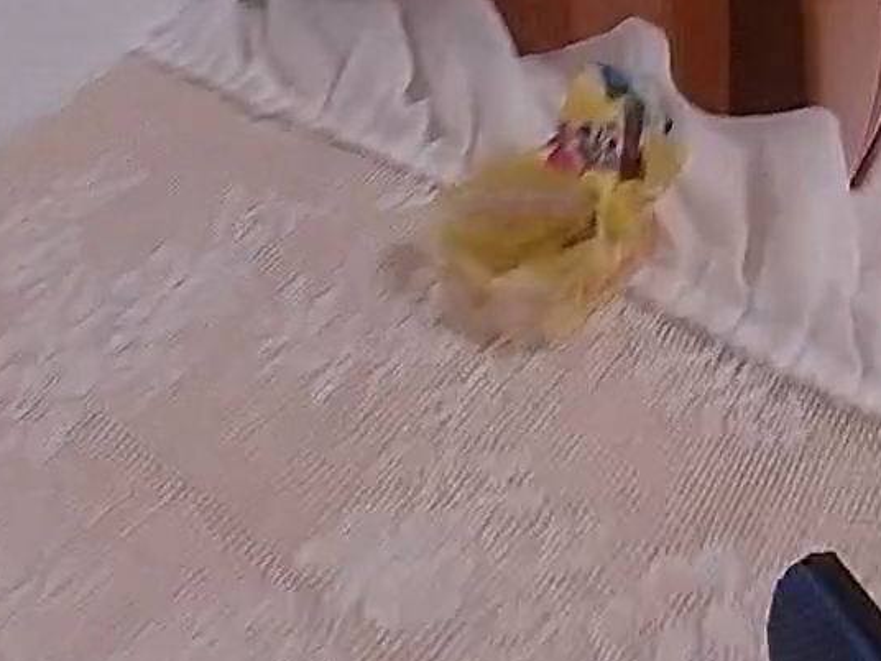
To find the yellow wrapper in the image after spotting the white ruffle, should I look right or left? Answer in JSON.

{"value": "left"}

Which way does the yellow wrapper slide in the picture if it's pulled away from the white ruffle, right or left? Answer in JSON.

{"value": "left"}

